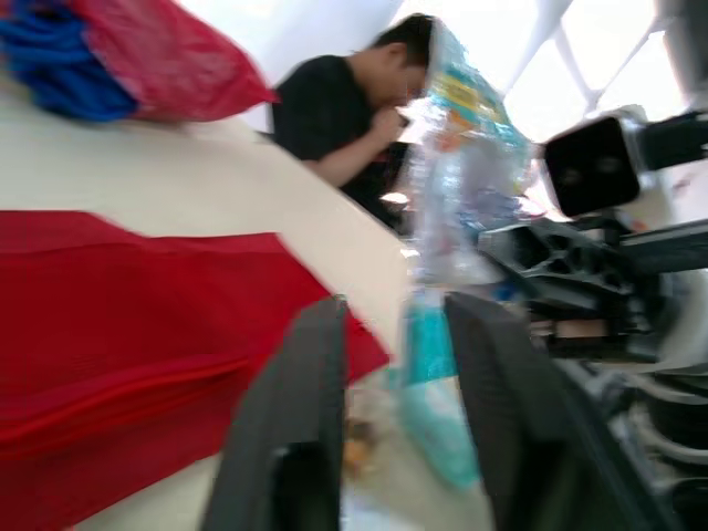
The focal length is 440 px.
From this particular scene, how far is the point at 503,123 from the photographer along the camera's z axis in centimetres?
14.3

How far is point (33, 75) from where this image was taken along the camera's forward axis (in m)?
0.375

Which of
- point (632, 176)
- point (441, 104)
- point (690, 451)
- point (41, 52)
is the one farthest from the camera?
point (41, 52)

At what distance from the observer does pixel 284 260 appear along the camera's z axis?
412mm

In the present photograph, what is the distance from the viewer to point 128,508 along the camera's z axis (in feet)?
0.550

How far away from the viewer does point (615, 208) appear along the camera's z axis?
0.188 metres

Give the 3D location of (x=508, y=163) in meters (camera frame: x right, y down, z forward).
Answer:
(0.050, -0.034, 0.141)

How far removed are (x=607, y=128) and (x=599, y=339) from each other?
0.294 ft

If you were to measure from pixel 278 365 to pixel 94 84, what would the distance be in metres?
0.443

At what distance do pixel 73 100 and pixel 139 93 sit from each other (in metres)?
0.059

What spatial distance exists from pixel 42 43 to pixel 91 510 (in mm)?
375

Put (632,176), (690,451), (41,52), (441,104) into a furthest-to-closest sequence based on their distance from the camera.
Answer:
(41,52) > (690,451) > (632,176) > (441,104)

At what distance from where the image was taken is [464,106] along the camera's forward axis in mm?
136

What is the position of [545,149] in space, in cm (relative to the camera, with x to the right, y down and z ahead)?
(8.9, -5.5, 20.3)

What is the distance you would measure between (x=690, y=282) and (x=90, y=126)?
0.486 m

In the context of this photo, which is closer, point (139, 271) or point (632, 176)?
point (632, 176)

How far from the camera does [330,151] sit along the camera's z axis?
3.010 feet

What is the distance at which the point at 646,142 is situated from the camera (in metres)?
0.179

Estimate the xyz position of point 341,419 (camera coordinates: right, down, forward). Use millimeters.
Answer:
(-2, 24, 68)

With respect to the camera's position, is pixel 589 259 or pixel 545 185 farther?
pixel 545 185

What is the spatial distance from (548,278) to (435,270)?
40 millimetres

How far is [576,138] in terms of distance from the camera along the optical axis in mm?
192

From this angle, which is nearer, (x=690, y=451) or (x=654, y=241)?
(x=654, y=241)
